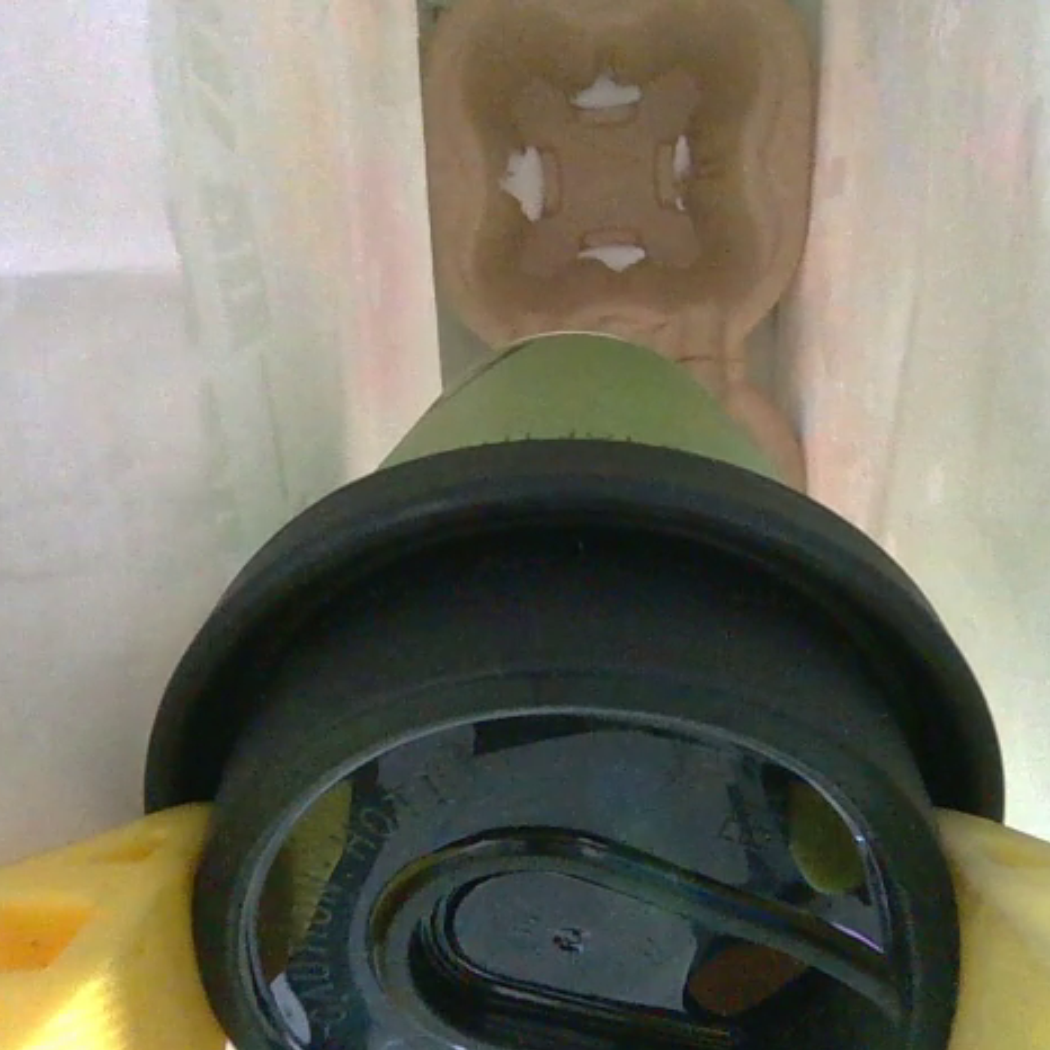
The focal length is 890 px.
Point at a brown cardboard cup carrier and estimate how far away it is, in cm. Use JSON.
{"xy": [620, 138], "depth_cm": 27.8}
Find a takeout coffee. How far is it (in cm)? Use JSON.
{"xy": [575, 654], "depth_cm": 6.7}
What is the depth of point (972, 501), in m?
0.308
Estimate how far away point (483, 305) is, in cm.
29.5
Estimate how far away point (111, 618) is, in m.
0.341
